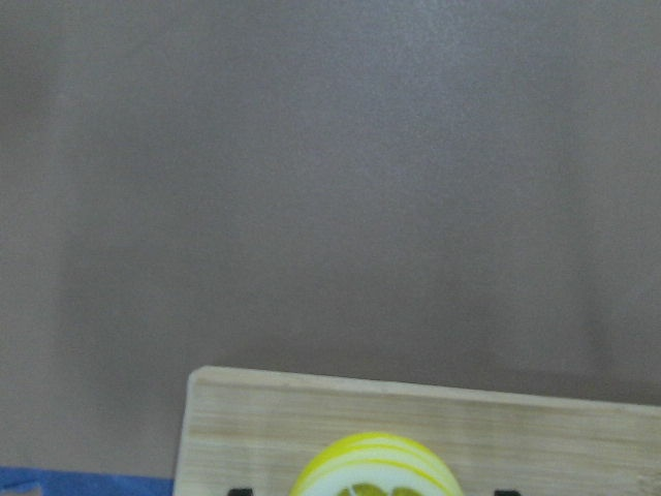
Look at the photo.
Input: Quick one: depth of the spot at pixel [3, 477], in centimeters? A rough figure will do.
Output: 17 cm
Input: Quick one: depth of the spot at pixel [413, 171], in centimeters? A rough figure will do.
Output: 19 cm
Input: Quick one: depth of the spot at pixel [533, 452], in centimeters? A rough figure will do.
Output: 16 cm
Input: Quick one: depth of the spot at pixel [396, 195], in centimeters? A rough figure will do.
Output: 19 cm
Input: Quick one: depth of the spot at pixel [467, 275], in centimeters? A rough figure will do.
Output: 19 cm
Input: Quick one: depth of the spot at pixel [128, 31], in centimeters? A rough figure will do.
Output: 19 cm
